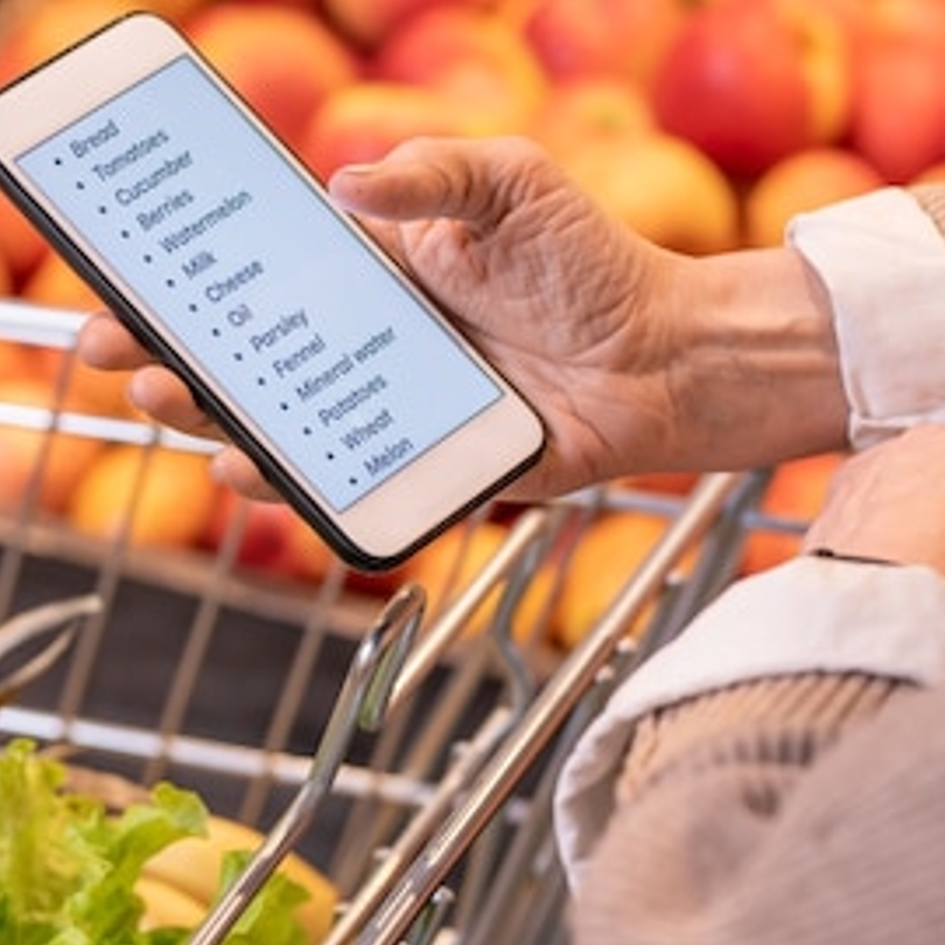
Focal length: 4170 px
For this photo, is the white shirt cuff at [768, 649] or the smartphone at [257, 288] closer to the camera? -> The white shirt cuff.
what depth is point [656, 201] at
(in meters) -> About 1.682m from the camera.
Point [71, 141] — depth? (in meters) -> The depth is 1.077m.
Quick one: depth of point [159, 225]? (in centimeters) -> 107.0cm, roughly.
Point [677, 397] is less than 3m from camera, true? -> Yes
